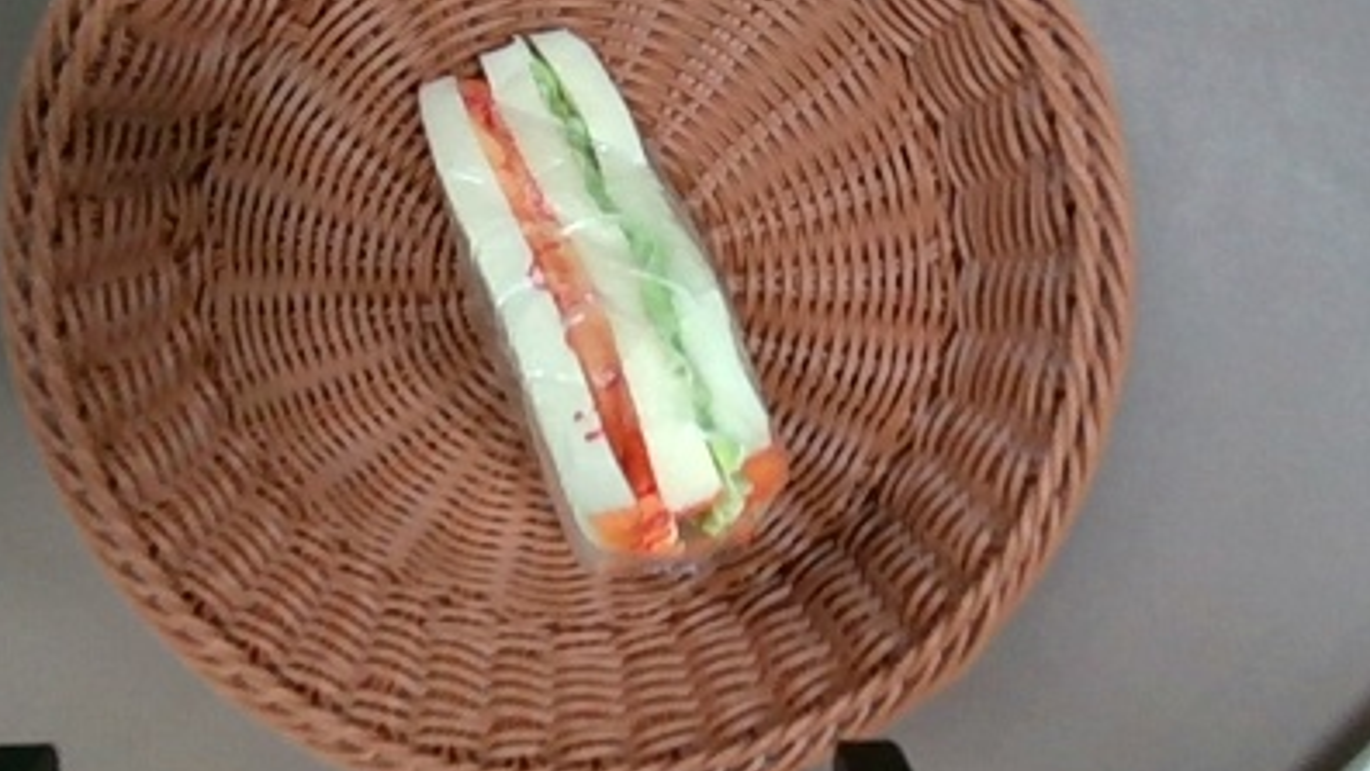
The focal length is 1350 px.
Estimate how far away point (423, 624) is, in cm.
40.5
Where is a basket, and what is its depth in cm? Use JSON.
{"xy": [192, 133], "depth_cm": 38.0}
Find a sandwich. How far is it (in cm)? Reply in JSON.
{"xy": [596, 299], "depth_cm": 29.6}
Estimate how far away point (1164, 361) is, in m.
0.39
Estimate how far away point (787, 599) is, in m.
0.39
